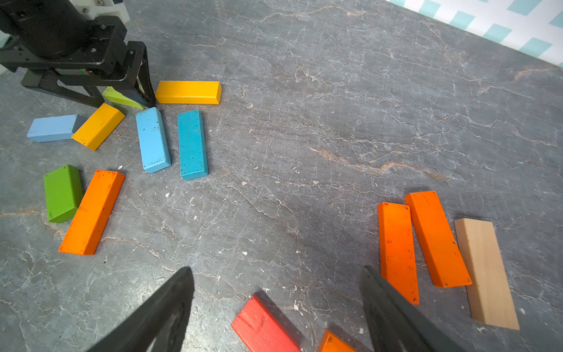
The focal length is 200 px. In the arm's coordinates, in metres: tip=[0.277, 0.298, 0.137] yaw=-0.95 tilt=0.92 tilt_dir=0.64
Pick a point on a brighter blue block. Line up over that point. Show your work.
Brighter blue block: pixel (155, 157)
Spot straight below the gripper: (280, 278)
Gap right in the picture: about -0.159 m
Gap up in the picture: about 0.127 m
Picture right, in the arm's axes = (cos(yaw), sin(yaw)) = (cos(-0.95), sin(-0.95)) = (0.582, -0.813)
Picture up, in the arm's axes = (-sin(yaw), cos(yaw)) = (0.813, 0.582)
Move = gap right * picture right + gap up * picture up = -0.159 * (0.582, -0.813) + 0.127 * (0.813, 0.582) = (0.011, 0.203) m
Target = tip + move = (0.277, 0.298) + (0.011, 0.203) = (0.288, 0.501) m
Length of the move = sqrt(0.011^2 + 0.203^2) = 0.203 m
Lined up already (within 0.02 m)? 0.203 >= 0.02, so no
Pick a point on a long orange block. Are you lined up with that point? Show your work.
Long orange block: pixel (81, 241)
Spot straight below the gripper: (280, 278)
Gap right in the picture: about -0.216 m
Gap up in the picture: about 0.032 m
Picture right, in the arm's axes = (cos(yaw), sin(yaw)) = (cos(-0.95), sin(-0.95)) = (0.582, -0.813)
Picture up, in the arm's axes = (-sin(yaw), cos(yaw)) = (0.813, 0.582)
Move = gap right * picture right + gap up * picture up = -0.216 * (0.582, -0.813) + 0.032 * (0.813, 0.582) = (-0.100, 0.194) m
Target = tip + move = (0.277, 0.298) + (-0.100, 0.194) = (0.177, 0.492) m
Length of the move = sqrt((-0.100)^2 + 0.194^2) = 0.218 m
Lined up (within 0.02 m)? 0.218 >= 0.02, so no
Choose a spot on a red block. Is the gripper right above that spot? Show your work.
Red block: pixel (264, 336)
Spot straight below the gripper: (280, 278)
Gap right in the picture: about -0.014 m
Gap up in the picture: about -0.044 m
Picture right, in the arm's axes = (cos(yaw), sin(yaw)) = (cos(-0.95), sin(-0.95)) = (0.582, -0.813)
Picture up, in the arm's axes = (-sin(yaw), cos(yaw)) = (0.813, 0.582)
Move = gap right * picture right + gap up * picture up = -0.014 * (0.582, -0.813) + (-0.044) * (0.813, 0.582) = (-0.044, -0.014) m
Target = tip + move = (0.277, 0.298) + (-0.044, -0.014) = (0.233, 0.284) m
Length of the move = sqrt((-0.044)^2 + (-0.014)^2) = 0.046 m
Lined up (within 0.02 m)? 0.046 >= 0.02, so no
